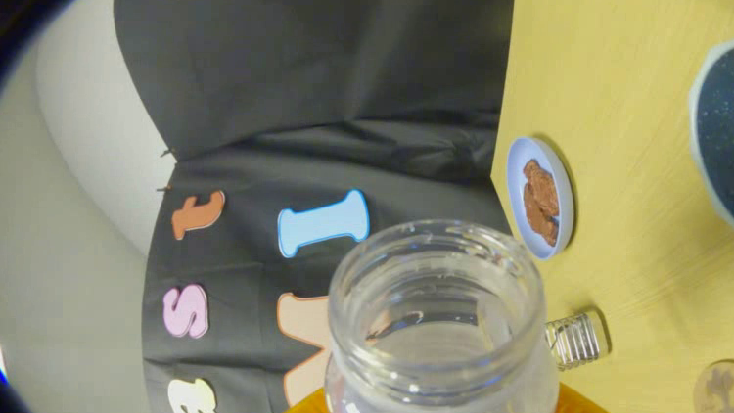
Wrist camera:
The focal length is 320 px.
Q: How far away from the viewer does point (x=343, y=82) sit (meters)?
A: About 1.157 m from the camera.
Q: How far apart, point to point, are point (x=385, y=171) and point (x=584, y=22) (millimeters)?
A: Around 828 mm, point to point.
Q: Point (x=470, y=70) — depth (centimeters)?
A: It's roughly 99.9 cm from the lens.
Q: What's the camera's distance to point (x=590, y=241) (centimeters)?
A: About 34.1 cm.
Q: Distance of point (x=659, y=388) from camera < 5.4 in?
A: No
